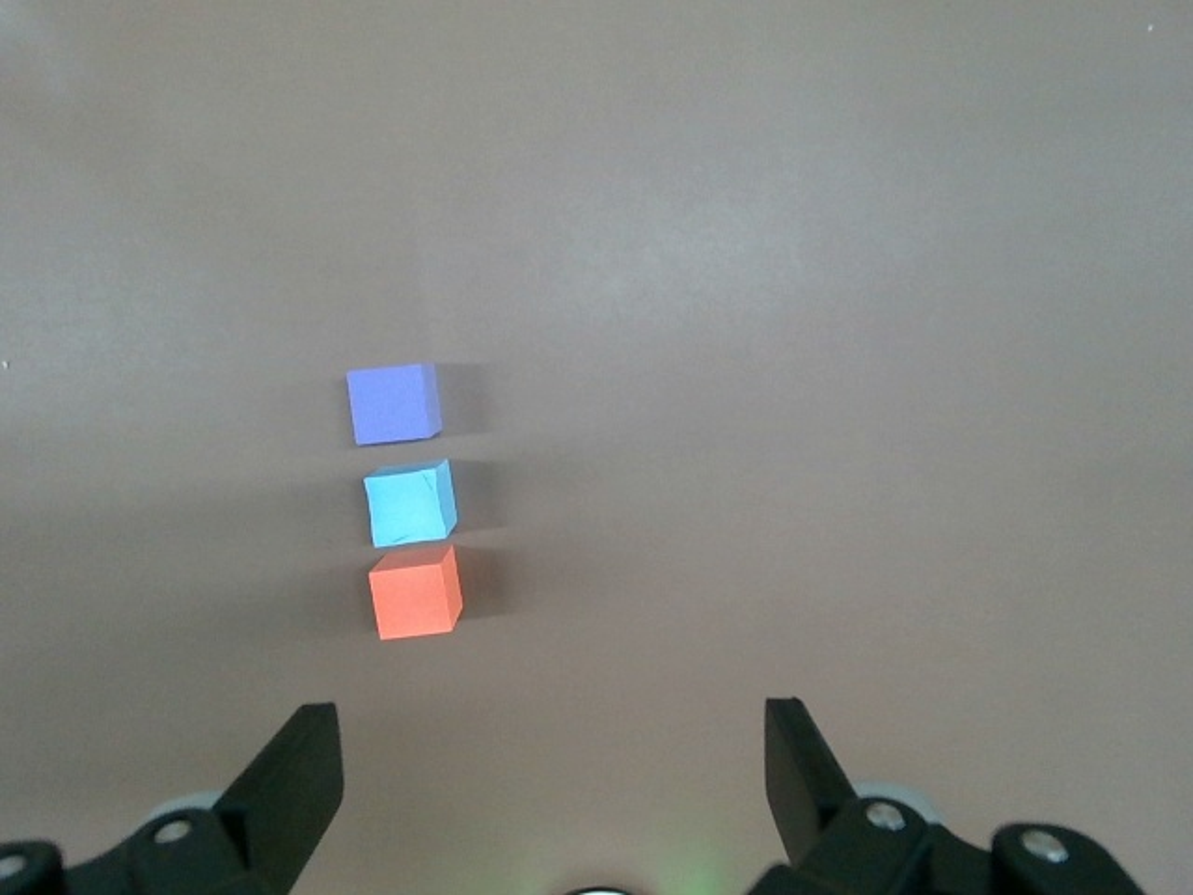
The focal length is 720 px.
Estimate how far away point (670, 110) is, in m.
0.615
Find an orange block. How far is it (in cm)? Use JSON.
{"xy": [416, 578], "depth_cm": 60.6}
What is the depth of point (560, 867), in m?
0.715
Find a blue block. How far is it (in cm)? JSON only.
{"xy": [412, 498], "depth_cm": 59.4}
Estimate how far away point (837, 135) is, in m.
0.621
